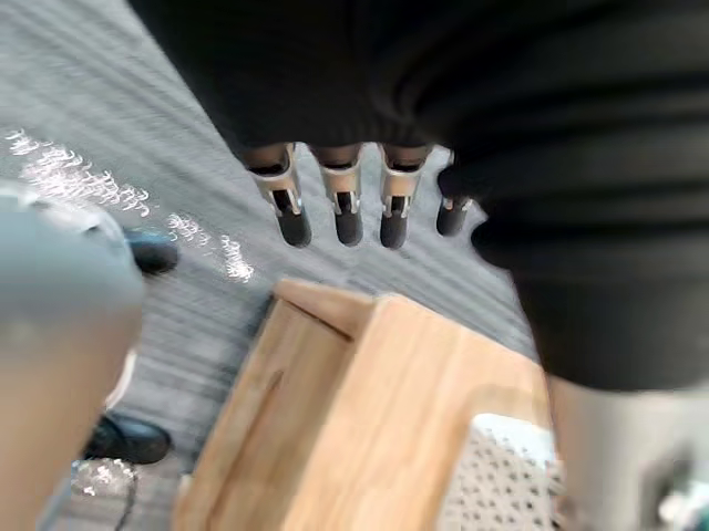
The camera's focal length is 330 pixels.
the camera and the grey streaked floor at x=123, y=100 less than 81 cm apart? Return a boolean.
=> True
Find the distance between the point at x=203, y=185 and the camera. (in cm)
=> ~58.1 cm
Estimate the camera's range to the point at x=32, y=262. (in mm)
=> ~152 mm
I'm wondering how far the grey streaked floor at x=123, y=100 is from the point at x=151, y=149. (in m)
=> ~0.084 m
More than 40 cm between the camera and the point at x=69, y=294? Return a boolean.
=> False
